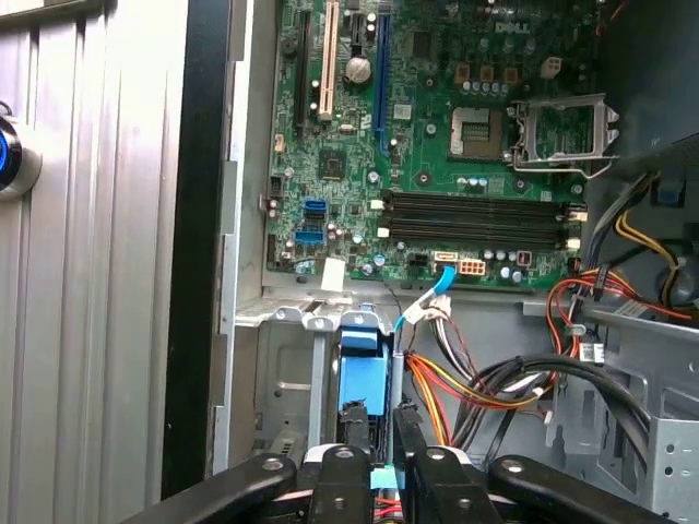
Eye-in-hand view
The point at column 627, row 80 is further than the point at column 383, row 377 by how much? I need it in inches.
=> Approximately 3.9in.
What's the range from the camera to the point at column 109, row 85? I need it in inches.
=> It's about 14.4in away.
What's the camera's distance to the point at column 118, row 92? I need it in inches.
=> It's 14.4in away.
